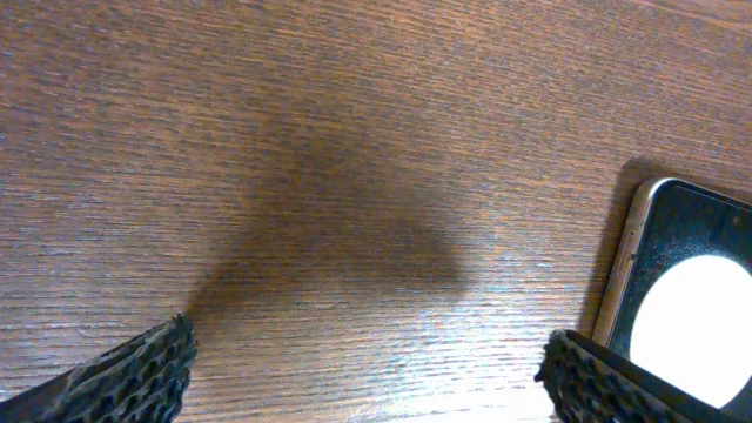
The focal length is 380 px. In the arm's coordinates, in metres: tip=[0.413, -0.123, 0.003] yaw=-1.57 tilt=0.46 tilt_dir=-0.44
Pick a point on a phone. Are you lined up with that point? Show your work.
Phone: pixel (675, 316)
Spot straight below the gripper: (362, 327)
Offset right in the image ~ 0.108 m
Offset up in the image ~ -0.002 m
Image right, in the arm's axes = (cos(yaw), sin(yaw)) = (cos(-1.57), sin(-1.57)) = (0.001, -1.000)
Image up, in the arm's axes = (-sin(yaw), cos(yaw)) = (1.000, 0.001)
Move = offset right * image right + offset up * image up = 0.108 * (0.001, -1.000) + (-0.002) * (1.000, 0.001) = (-0.002, -0.108) m
Target = tip + move = (0.413, -0.123) + (-0.002, -0.108) = (0.411, -0.231) m
Distance to move = sqrt((-0.002)**2 + (-0.108)**2) = 0.108 m
Lined up (within 0.02 m)? 0.108 >= 0.02, so no
